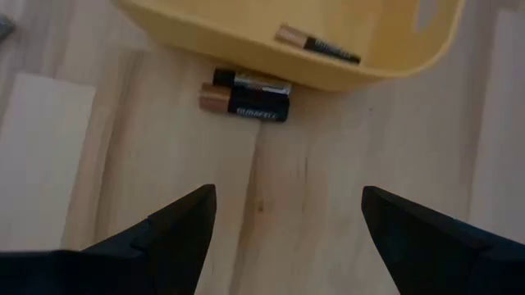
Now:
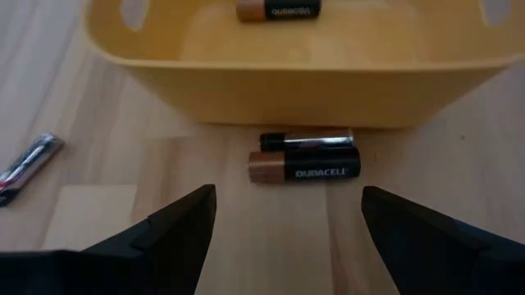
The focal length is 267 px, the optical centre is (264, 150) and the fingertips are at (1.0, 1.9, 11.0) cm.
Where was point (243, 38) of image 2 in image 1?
out of view
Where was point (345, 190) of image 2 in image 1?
[275, 130]
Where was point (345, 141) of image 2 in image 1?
[283, 93]
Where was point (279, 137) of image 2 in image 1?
[230, 75]
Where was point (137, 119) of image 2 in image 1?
[98, 21]
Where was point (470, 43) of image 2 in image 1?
[401, 43]
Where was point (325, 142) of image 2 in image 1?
[267, 89]
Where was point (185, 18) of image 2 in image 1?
out of view
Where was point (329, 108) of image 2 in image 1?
[277, 66]
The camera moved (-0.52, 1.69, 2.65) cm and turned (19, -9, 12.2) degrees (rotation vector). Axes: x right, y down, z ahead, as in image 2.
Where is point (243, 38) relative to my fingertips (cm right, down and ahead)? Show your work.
Match in image 1: out of view, so can't triangulate
Depth by eye ≈ 15.8 cm
Right of the camera = (x - centre x) · depth / focal length = (243 - 264) · 15.8 / 267 = -1.2 cm
Down from the camera = (y - centre y) · depth / focal length = (38 - 150) · 15.8 / 267 = -6.6 cm
Offset = (right, down, depth) - fingertips = (-1.2, -6.6, 15.8) - (1.0, 1.9, 11.0) = (-2.2, -8.5, 4.8) cm
Is that point where the fingertips would close? no
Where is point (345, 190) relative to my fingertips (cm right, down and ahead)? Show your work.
Match in image 1: (275, 130)
Lens distortion: small
Corrected for the turn = (275, 130) rotated by (-19, 9, -12.2) degrees = (324, 213)
Shift in y = 213 - 190 = 23 px
Pixels from centre = 213 - 150 = 63 px
Depth = (focal length · move down - pixels from centre · move ahead) / shift = (267 · 1.69 - 63 · 2.65) / 23 = (451.23 - 166.95) / 23 = 284.28 / 23 = 12.4 cm
Right of the camera = (x - centre x) · depth / focal length = (345 - 264) · 12.4 / 267 = 3.8 cm
Down from the camera = (y - centre y) · depth / focal length = (190 - 150) · 12.4 / 267 = 1.9 cm
Offset = (right, down, depth) - fingertips = (3.8, 1.9, 12.4) - (1.0, 1.9, 11.0) = (2.8, 0.0, 1.4) cm
Is that point where the fingertips would close? maybe
